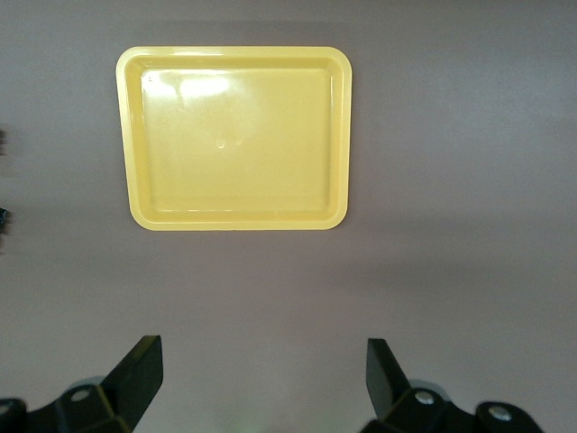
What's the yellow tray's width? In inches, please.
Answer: 13.2 in
